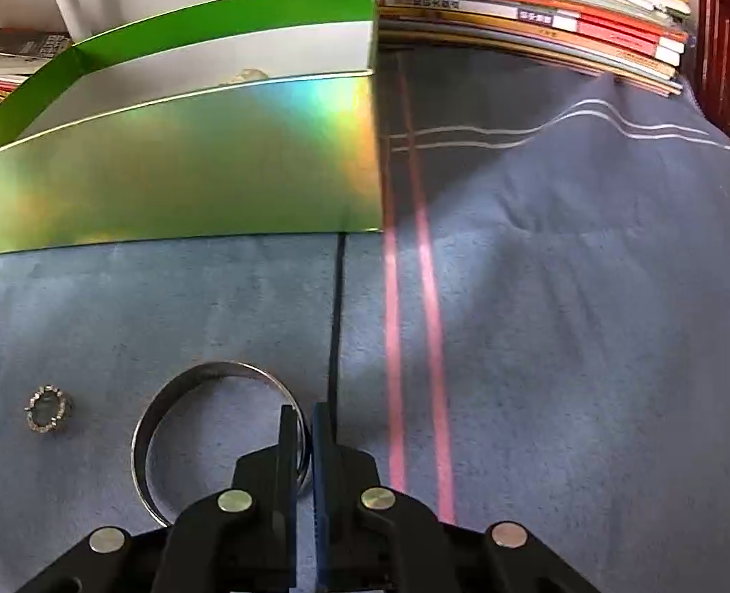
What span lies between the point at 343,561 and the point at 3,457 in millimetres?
156

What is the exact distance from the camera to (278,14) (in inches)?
10.33

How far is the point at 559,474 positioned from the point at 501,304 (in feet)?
0.211

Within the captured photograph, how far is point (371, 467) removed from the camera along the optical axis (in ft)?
0.307

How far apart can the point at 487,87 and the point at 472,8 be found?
3.88 inches

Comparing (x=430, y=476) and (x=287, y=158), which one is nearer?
(x=430, y=476)

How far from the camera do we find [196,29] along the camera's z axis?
0.267 metres

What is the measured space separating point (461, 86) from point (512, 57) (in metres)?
0.074

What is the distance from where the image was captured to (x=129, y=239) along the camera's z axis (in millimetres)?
184

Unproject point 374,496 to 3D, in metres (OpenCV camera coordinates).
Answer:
(0.003, 0.040, 0.078)

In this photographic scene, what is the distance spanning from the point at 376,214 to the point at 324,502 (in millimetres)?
118

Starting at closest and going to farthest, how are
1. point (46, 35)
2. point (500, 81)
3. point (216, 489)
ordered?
point (216, 489) → point (500, 81) → point (46, 35)

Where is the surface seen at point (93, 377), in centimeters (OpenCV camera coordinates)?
(-10.8, 3.3, 14.2)

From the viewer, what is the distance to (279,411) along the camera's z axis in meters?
0.133

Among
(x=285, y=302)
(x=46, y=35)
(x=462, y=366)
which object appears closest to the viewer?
(x=462, y=366)

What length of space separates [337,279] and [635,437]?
12.7 centimetres

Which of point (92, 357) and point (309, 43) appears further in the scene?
point (309, 43)

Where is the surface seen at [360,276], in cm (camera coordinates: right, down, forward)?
(-0.2, -0.8, 16.5)

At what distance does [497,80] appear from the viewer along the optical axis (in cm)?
25.0

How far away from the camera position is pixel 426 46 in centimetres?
29.0

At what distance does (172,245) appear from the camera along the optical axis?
0.184 meters

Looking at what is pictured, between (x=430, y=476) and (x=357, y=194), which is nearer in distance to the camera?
(x=430, y=476)

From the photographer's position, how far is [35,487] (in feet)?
0.365
